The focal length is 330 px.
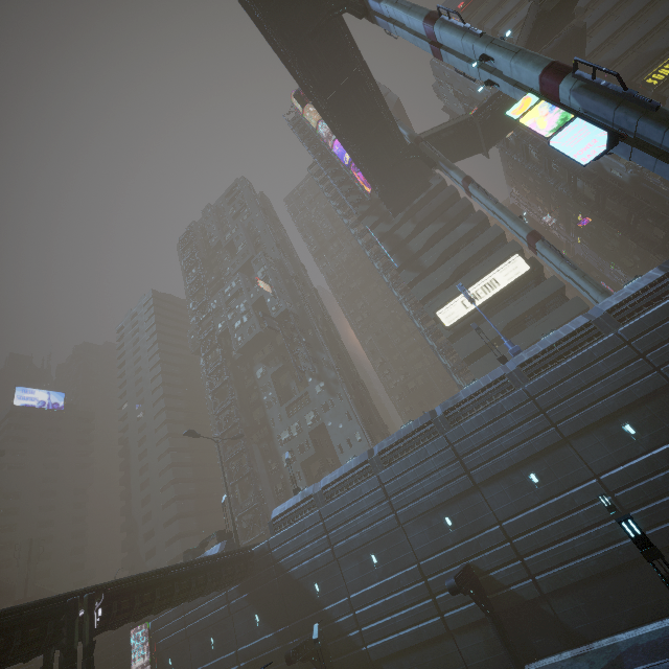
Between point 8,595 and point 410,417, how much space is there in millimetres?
68312

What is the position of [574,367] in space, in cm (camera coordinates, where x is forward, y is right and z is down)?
(2041, 1464, 201)

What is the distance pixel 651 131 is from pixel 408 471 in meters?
21.8

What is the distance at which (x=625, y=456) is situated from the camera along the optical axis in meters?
18.1

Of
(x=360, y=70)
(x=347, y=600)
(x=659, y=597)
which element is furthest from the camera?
(x=360, y=70)

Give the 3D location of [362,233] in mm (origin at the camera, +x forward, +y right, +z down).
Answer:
(54562, 4518, -16454)

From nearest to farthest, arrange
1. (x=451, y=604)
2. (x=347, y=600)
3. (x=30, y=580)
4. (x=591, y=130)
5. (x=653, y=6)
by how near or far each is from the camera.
(x=591, y=130)
(x=451, y=604)
(x=347, y=600)
(x=653, y=6)
(x=30, y=580)

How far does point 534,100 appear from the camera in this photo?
1391 cm

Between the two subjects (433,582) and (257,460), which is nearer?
(433,582)

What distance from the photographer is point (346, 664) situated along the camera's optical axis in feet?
73.6

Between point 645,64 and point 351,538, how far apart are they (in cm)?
5117

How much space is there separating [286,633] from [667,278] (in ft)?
116

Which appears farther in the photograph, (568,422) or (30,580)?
(30,580)

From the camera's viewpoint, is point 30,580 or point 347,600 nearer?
point 347,600

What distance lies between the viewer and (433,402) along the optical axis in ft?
203

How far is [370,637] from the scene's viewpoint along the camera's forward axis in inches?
871

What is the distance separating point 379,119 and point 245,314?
36.1 metres

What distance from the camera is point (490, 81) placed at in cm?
1658

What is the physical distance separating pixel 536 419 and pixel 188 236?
81009mm

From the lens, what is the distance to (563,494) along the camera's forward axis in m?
18.9

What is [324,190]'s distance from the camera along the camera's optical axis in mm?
63000

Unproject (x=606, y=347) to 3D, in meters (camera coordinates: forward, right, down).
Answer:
(19.83, 16.14, 0.77)

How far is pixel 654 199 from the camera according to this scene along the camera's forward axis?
3109 centimetres
